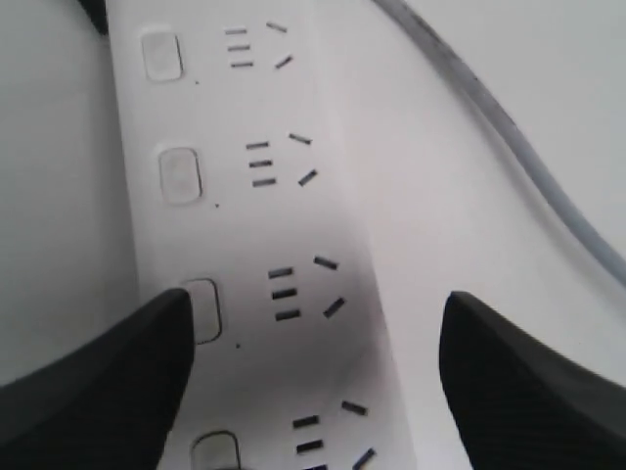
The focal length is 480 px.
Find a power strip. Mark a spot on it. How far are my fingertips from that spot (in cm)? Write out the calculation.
Where the fingertips would meet: pixel (318, 349), depth: about 12.0 cm
Power strip: pixel (242, 200), depth: about 15.5 cm
Ahead = object depth - fingertip depth = 15.5 - 12.0 = 3.5 cm
Right of the fingertips: about -2.4 cm
Down from the fingertips: about -3.8 cm
Total distance = sqrt(ahead^2 + right^2 + down^2) = sqrt(3.5^2 + (-2.4)^2 + (-3.8)^2) = 5.7 cm
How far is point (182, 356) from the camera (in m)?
0.112
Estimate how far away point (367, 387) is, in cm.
14.6
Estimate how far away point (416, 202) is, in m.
0.194
